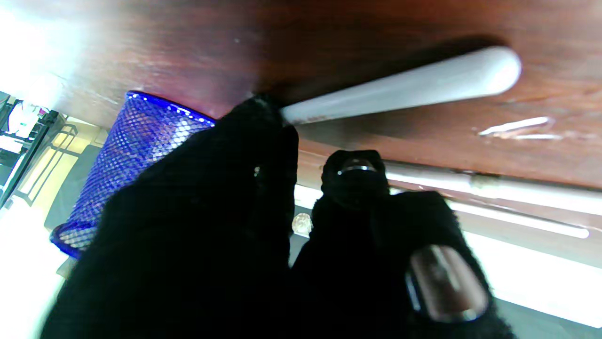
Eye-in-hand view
Question: farther from camera: the point at [323, 77] than the point at [209, 85]?
Answer: No

Question: So how far away from us is the point at [122, 56] in this picture? Report lengths in m.
Answer: 0.112 meters

Question: I'm checking: the point at [431, 151] further than 0.046 meters from the camera?
Answer: Yes

